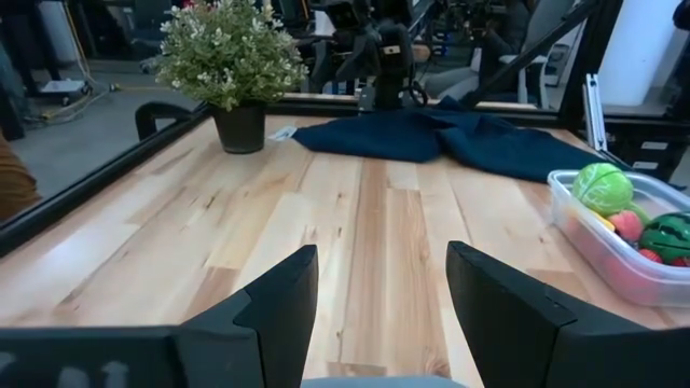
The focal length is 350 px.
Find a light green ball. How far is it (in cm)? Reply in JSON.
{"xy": [602, 186], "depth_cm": 33.0}
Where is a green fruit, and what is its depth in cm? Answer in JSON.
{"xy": [664, 238], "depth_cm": 30.0}
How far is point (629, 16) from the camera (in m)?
3.368
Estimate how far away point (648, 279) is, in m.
0.270
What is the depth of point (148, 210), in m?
0.402
